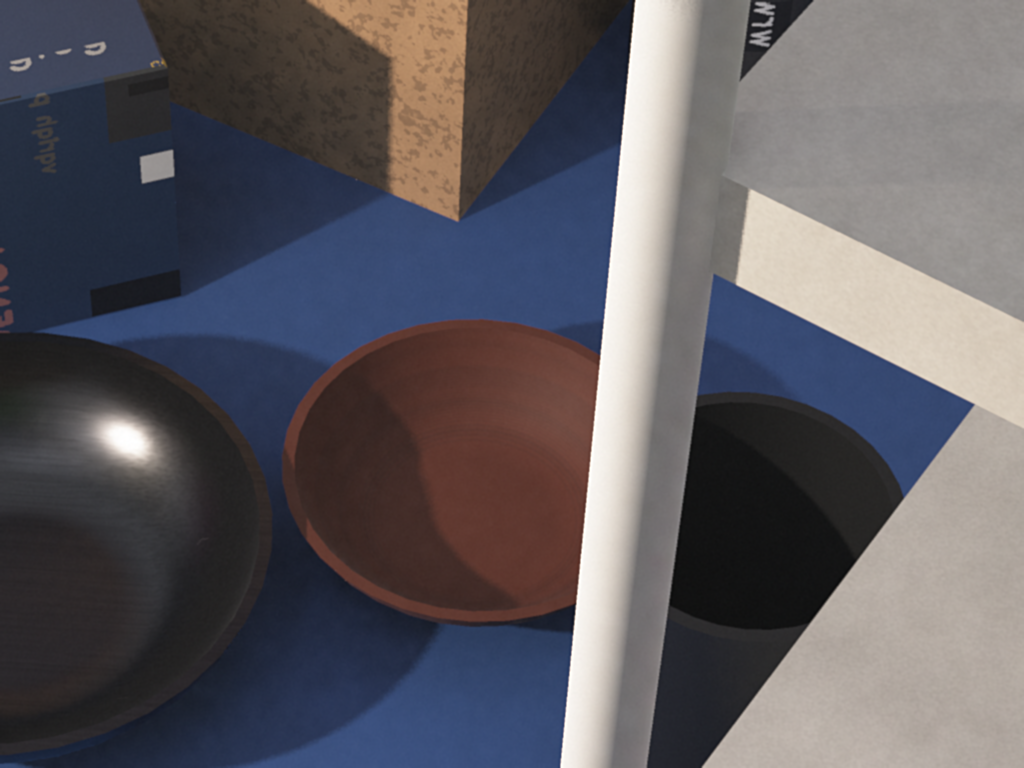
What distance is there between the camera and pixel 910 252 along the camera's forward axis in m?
0.34

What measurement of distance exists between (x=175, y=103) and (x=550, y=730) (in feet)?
0.77

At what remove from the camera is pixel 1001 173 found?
0.35 m

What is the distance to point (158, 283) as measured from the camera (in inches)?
31.45

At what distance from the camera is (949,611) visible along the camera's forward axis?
1.698 ft

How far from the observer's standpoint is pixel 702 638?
24.37 inches

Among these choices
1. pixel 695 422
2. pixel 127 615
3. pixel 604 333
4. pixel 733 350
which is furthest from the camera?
pixel 733 350

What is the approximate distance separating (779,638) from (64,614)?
0.651 ft

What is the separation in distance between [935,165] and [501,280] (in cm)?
47.0

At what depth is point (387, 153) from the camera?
82.4 centimetres

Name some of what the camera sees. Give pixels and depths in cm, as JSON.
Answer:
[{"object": "bowl", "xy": [450, 470], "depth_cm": 76.6}]

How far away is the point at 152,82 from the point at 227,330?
0.08 meters

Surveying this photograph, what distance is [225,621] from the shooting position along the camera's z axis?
71.2 centimetres

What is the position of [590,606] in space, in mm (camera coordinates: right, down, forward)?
(10, 30, 406)

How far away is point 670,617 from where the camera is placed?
0.62 m

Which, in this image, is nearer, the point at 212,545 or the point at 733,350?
the point at 212,545

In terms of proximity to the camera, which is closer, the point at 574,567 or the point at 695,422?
the point at 695,422

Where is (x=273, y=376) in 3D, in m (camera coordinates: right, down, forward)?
(-0.062, -0.002, 0.790)
